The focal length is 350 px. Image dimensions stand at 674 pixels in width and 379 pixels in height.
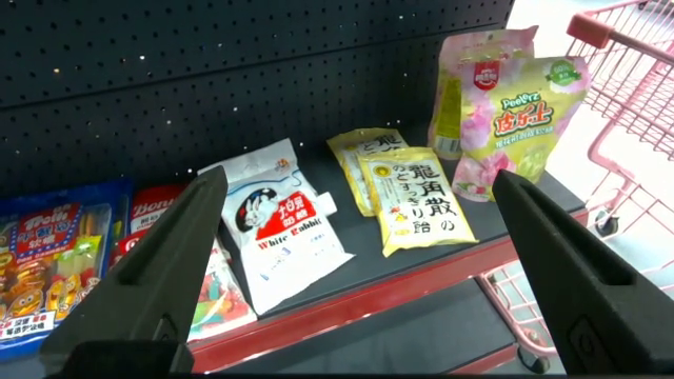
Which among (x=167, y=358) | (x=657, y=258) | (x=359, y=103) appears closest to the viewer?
(x=167, y=358)

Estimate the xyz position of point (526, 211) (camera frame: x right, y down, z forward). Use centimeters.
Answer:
(5.9, 0.4, 10.7)

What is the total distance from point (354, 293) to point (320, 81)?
328 millimetres

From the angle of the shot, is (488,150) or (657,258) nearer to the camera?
(488,150)

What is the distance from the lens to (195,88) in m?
0.49

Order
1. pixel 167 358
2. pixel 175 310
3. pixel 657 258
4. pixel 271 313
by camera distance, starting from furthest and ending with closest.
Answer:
pixel 657 258 > pixel 271 313 > pixel 175 310 > pixel 167 358

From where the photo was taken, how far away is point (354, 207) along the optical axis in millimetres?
521

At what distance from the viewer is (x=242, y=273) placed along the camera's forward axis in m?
0.44

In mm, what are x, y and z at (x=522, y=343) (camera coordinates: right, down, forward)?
(418, 328, 773)

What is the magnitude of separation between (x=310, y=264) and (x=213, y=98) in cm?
28.2

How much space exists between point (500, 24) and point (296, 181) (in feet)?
1.49

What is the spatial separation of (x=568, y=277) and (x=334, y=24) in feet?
1.63

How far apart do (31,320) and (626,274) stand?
512 mm

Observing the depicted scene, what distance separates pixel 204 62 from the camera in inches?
18.45

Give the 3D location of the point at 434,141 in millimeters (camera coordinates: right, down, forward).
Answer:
(165, -95, 583)

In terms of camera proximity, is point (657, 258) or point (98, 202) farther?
point (657, 258)

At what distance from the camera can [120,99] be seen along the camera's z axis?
1.510 feet

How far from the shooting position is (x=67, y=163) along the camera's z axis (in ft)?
1.61

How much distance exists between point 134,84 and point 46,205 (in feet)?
0.71

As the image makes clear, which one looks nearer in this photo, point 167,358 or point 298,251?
point 167,358

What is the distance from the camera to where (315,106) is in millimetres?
575

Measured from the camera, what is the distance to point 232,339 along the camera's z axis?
403 millimetres

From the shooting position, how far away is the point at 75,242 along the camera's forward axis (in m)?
0.44
